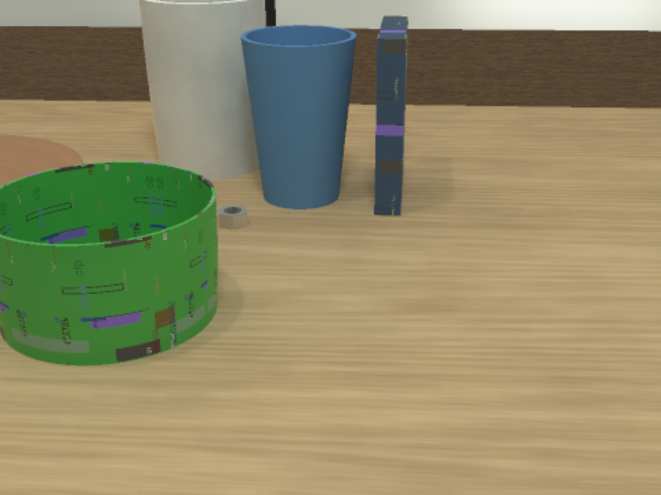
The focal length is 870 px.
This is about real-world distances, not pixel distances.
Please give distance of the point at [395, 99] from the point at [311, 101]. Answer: 1.9 inches.
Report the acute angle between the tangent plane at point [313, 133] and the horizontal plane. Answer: 84 degrees.
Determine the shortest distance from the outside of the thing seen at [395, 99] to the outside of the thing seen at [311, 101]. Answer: 0.5 inches.
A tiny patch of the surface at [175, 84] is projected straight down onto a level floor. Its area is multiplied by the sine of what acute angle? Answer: 2 degrees.
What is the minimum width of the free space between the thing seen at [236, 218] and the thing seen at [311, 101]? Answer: 1.0 inches.
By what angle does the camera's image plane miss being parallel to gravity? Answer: 24 degrees.
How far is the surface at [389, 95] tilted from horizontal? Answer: 90 degrees.
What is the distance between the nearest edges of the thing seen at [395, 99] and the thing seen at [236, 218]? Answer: 3.0 inches.
